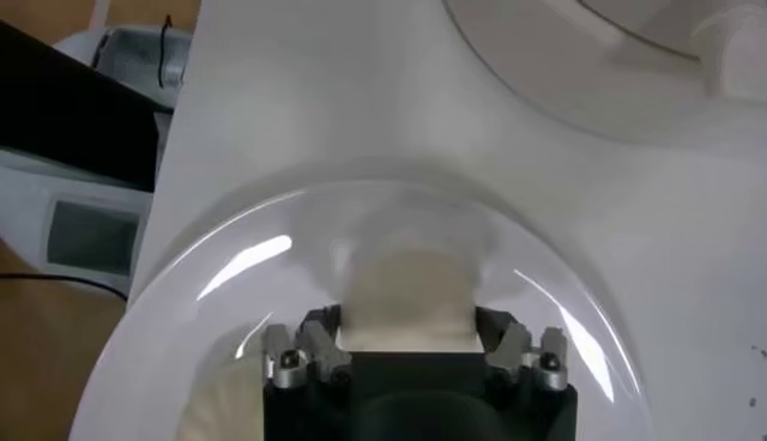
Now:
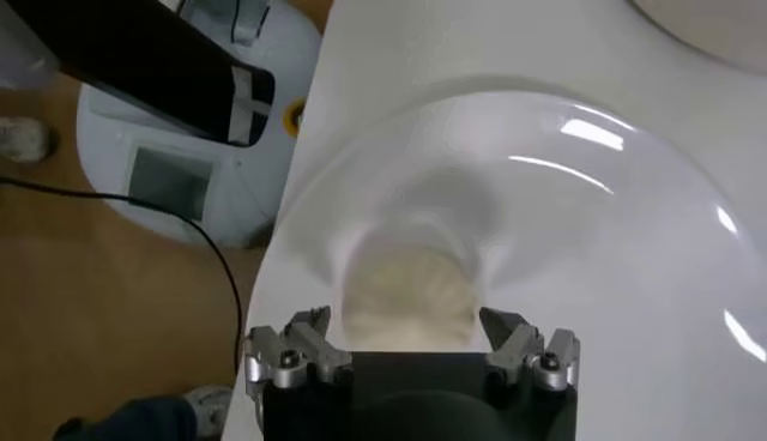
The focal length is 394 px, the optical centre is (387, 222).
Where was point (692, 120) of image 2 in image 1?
[562, 193]
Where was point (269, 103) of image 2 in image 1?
hidden
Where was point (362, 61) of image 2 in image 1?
[215, 147]
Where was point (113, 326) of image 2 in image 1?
[45, 389]
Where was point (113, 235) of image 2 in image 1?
[43, 289]
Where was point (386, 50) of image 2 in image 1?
[241, 134]
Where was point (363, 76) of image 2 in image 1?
[217, 163]
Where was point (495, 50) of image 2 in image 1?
[357, 129]
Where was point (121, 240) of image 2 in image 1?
[53, 294]
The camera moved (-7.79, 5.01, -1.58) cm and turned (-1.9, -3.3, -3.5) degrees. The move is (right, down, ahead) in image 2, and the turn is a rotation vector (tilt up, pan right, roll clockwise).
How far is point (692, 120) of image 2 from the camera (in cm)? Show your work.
Same point in image 1: (562, 193)
Lens distortion: small
Corrected for the turn = (562, 193) rotated by (1.9, 3.3, 3.5) degrees = (592, 191)
Disparity in x = 592 − 692 = -100 px
Pixels from centre = 592 − 387 = 205 px
Depth = (focal length × move right − pixels from centre × move ahead) / disparity = (394 × (-7.79) − 205 × (-1.58)) / (-100) = (-3069.26 − (-323.9)) / (-100) = -2745.36 / (-100) = 27.5 cm
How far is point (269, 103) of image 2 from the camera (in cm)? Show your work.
Same point in image 1: hidden, so can't triangulate
Estimated depth ≈ 80.9 cm
